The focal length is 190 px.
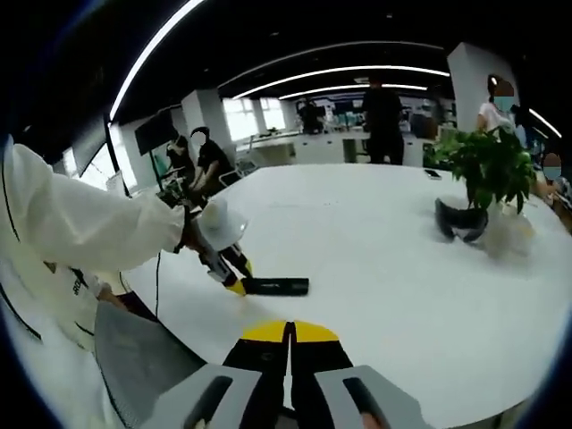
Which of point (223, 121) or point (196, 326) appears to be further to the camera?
point (223, 121)

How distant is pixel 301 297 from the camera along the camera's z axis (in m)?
0.341

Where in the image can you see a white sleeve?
(79, 222)

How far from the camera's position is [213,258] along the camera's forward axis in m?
0.304

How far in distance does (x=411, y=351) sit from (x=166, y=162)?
2.226m

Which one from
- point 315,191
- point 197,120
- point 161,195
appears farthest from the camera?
point 197,120

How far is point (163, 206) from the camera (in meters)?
0.264

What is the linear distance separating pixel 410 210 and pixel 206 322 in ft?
2.101

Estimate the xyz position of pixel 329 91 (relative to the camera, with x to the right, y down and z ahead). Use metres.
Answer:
(0.980, -3.213, 3.506)

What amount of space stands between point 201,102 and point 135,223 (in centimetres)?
371.7

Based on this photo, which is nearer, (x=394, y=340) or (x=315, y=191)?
(x=394, y=340)

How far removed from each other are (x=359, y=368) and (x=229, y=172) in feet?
7.572

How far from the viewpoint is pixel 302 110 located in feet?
9.950

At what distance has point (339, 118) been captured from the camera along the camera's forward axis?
11.195 ft

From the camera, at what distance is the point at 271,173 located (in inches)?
44.14

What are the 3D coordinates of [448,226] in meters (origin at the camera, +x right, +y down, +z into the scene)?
(0.410, -0.004, 0.353)

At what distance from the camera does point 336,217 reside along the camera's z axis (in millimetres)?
559

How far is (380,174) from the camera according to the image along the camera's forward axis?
32.29 inches
